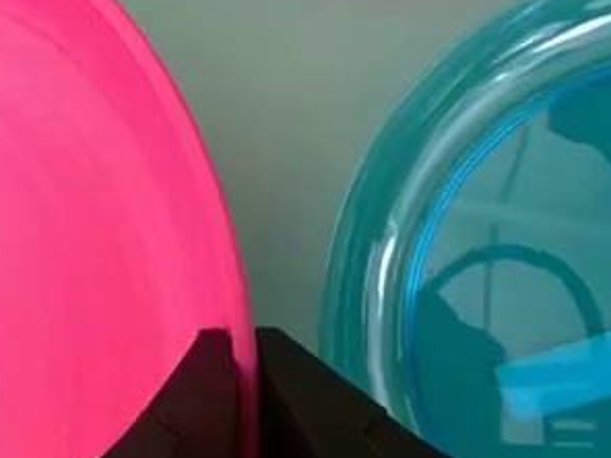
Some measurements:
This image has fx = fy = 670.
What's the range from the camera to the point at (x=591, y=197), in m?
Around 0.148 m.
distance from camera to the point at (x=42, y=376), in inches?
4.7 in.
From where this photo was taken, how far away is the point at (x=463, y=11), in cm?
15.9 cm.
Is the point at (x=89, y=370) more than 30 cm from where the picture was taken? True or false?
false
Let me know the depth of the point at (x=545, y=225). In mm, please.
Roughly 149 mm.
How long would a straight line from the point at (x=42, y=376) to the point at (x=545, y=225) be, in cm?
Estimated: 10.5 cm.
